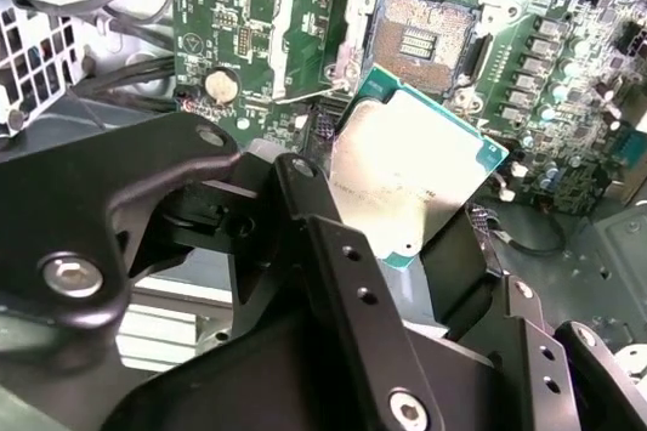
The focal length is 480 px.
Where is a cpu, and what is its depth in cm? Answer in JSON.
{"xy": [413, 166], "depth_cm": 14.2}
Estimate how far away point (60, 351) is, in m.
0.061
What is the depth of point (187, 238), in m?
0.110
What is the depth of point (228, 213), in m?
0.110
